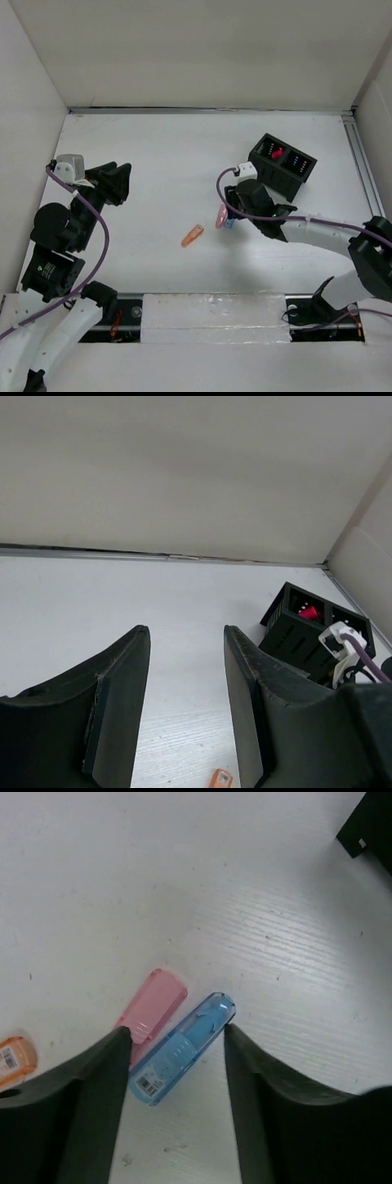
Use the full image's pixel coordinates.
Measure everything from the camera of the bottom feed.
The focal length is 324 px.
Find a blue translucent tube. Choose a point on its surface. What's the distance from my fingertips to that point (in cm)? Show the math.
Where the fingertips would meet: at (177, 1032), depth ≈ 14.9 cm
Blue translucent tube: at (182, 1047), depth ≈ 19.6 cm
Forward = object depth - fingertip depth = 19.6 - 14.9 = 4.7 cm
Right of the fingertips ≈ 0.2 cm
Down from the fingertips ≈ 1.5 cm
Total distance = sqrt(forward^2 + right^2 + down^2) = sqrt(4.7^2 + 0.2^2 + 1.5^2) = 4.9 cm
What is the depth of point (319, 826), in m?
0.213
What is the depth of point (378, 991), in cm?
20.4
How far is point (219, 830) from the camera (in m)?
0.219
